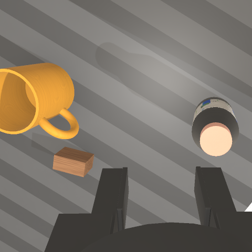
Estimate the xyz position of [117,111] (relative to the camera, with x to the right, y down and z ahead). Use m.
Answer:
(-0.011, -0.019, 0.402)

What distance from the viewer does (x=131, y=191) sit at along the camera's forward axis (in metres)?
0.429

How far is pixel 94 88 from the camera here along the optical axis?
401mm

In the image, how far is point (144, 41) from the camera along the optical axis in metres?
0.368

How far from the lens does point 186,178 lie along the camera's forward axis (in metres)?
0.402

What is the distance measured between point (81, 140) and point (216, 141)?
0.691ft

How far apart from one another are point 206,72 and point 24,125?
0.738 ft

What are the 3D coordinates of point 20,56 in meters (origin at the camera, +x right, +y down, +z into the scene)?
(-0.139, -0.093, 0.416)

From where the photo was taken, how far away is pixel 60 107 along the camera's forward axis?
38.1cm

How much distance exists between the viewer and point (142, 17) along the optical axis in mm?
361

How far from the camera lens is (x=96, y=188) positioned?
17.41 inches

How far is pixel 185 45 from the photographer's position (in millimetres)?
357
